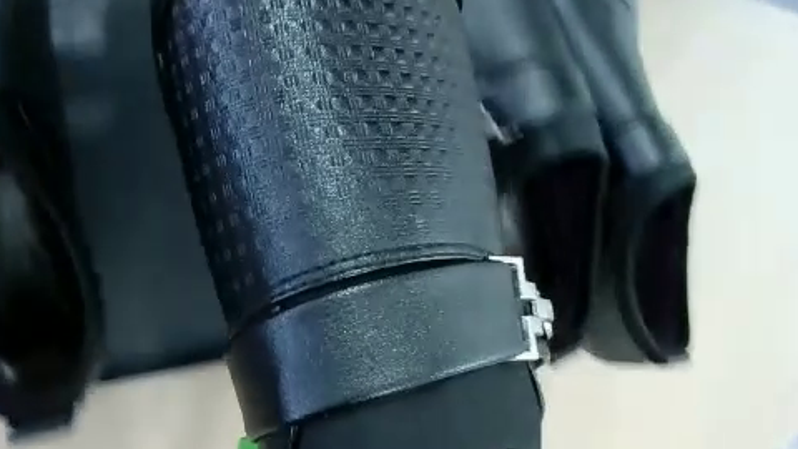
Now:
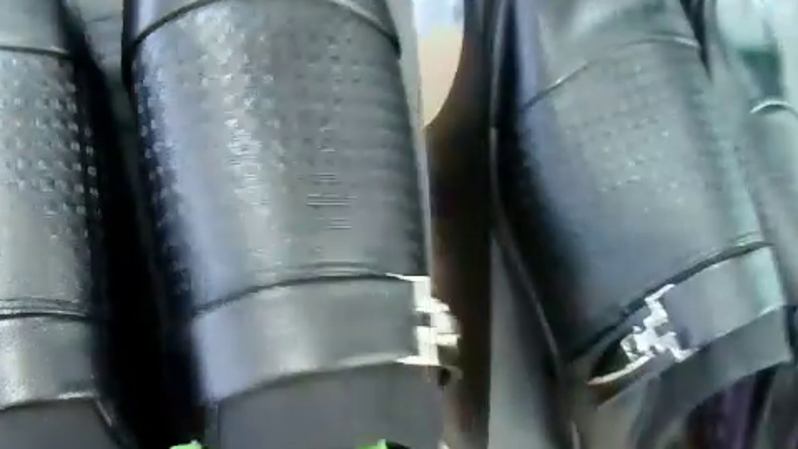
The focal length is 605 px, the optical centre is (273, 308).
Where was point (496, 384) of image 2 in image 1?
hidden
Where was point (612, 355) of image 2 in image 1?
hidden
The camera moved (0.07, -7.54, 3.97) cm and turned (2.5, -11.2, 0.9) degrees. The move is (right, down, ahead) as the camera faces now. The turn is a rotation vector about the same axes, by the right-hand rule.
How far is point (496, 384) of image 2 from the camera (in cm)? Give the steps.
In image 1: hidden, so can't triangulate
Depth by eye ≈ 25.8 cm
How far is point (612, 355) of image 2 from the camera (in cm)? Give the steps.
In image 1: hidden, so can't triangulate
Depth by eye ≈ 18.6 cm
